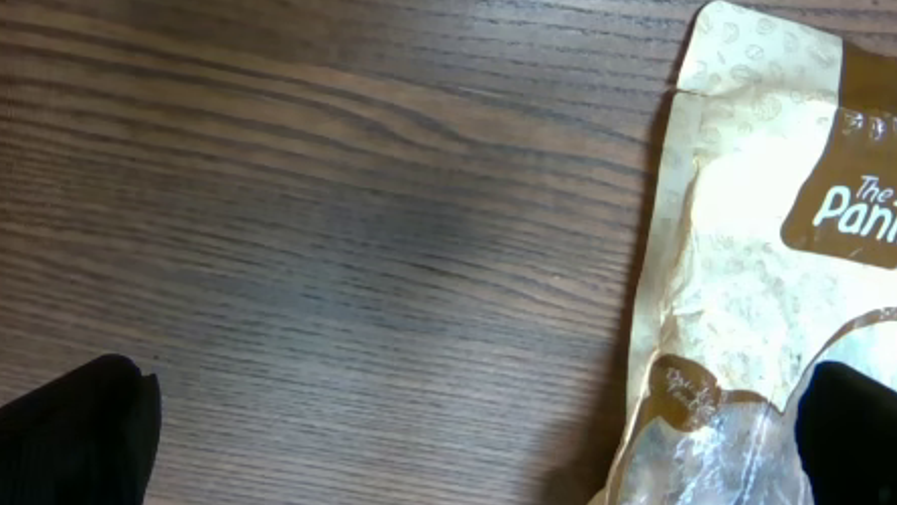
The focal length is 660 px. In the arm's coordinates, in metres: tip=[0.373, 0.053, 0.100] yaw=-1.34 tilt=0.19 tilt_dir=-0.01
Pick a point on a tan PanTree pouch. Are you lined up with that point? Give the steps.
Tan PanTree pouch: pixel (877, 219)
Going straight down, the gripper lands at: (441, 180)
Offset right in the image ≈ 0.130 m
Offset up in the image ≈ -0.009 m
Image right, in the arm's axes = (cos(yaw), sin(yaw)) = (cos(-1.34), sin(-1.34)) = (0.229, -0.973)
Image up, in the arm's axes = (-sin(yaw), cos(yaw)) = (0.973, 0.229)
Move = offset right × image right + offset up × image up = 0.130 × (0.229, -0.973) + (-0.009) × (0.973, 0.229) = (0.021, -0.129) m
New position = tip + move = (0.373, 0.053) + (0.021, -0.129) = (0.394, -0.076) m
Distance to move = √(0.021² + (-0.129)²) = 0.131 m
Lined up (within 0.02 m)? 0.131 ≥ 0.02, so no
